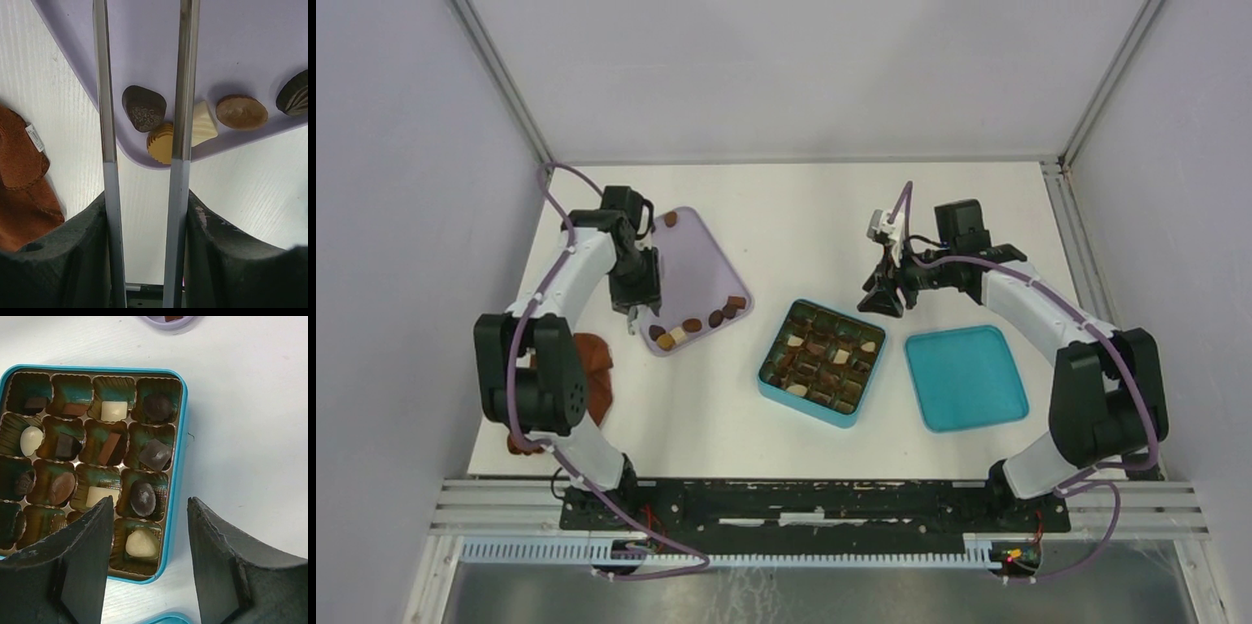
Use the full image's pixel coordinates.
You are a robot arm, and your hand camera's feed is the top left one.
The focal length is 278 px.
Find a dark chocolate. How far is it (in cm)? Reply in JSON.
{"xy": [144, 108], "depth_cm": 19.2}
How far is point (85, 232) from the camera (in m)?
0.08
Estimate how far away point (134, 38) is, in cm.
17.9
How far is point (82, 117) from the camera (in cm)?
21.7
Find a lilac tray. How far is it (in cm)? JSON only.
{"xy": [260, 39], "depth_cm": 18.0}
